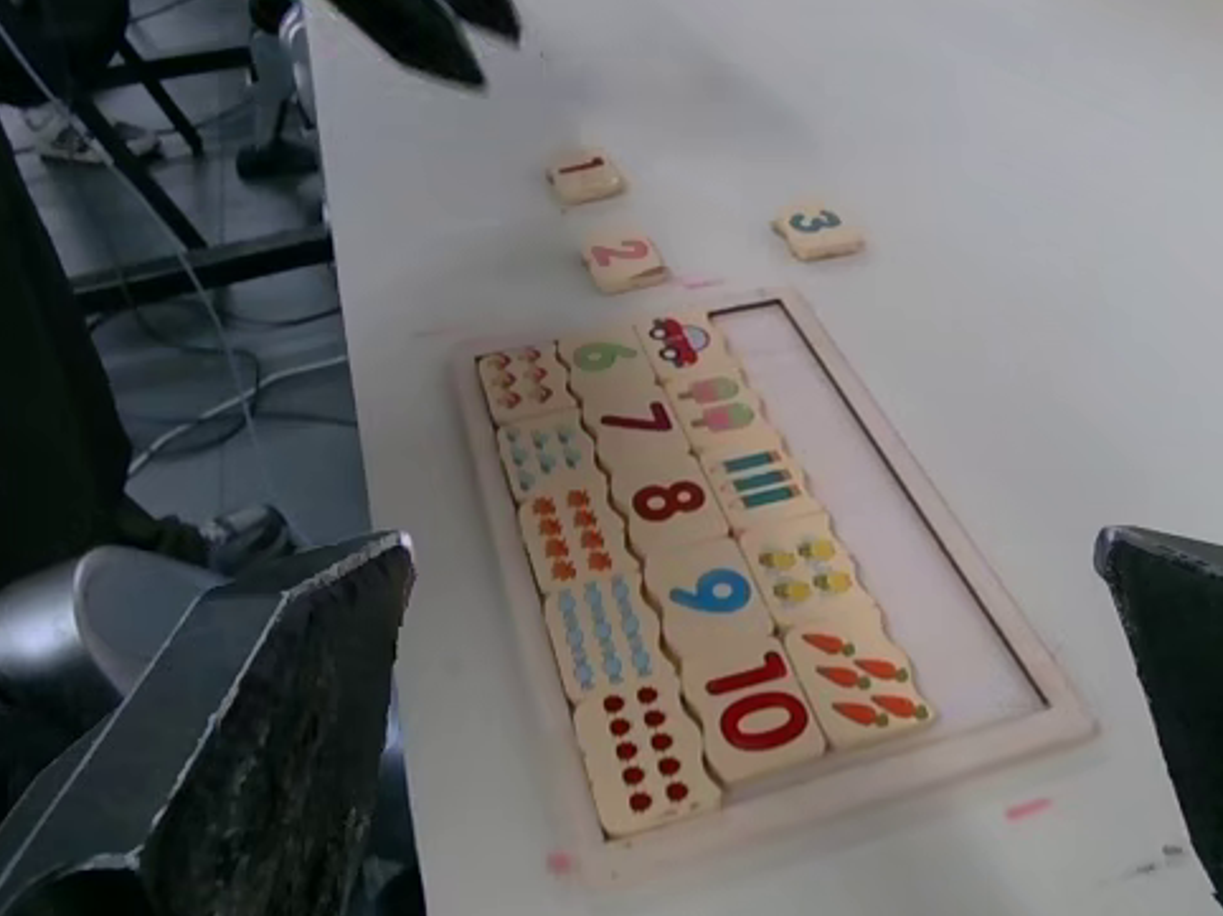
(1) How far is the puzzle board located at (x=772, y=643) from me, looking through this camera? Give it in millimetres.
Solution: 255 mm
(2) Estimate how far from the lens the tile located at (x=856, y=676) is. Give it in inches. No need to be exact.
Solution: 10 in
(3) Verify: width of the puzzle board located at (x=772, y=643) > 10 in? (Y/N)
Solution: N
